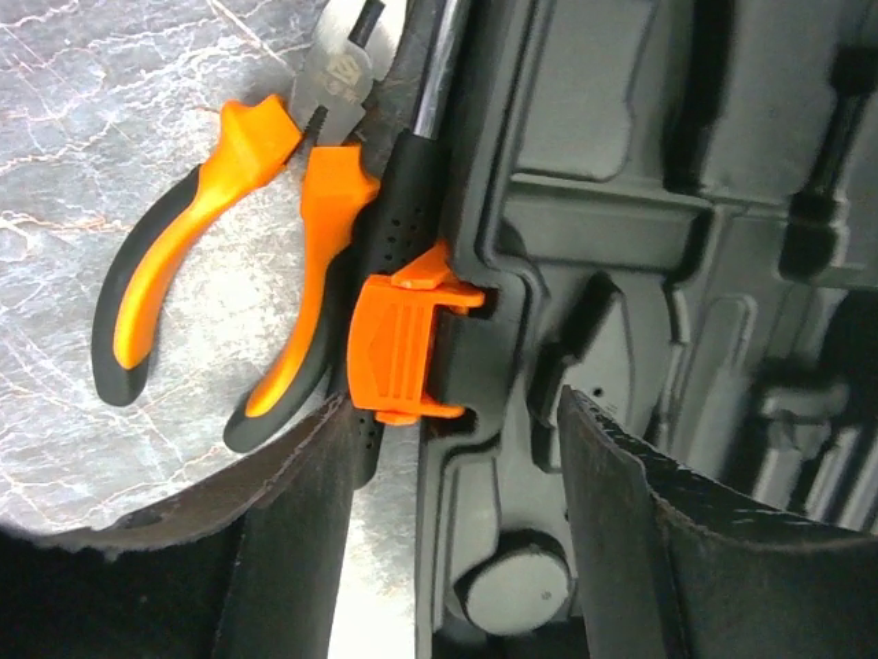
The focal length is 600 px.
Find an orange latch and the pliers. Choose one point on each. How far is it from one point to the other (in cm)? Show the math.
Orange latch: pixel (404, 295), depth ≈ 12.6 cm
Pliers: pixel (266, 129), depth ≈ 13.6 cm
Difference across the image ≈ 5.1 cm
Depth difference = 13.6 − 12.6 = 1.0 cm
Total distance = √(difference across the image² + depth difference²) = √(5.1² + 1.0²) = 5.2 cm
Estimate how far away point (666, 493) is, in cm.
8.4
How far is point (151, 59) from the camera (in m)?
0.142
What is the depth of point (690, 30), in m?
0.141
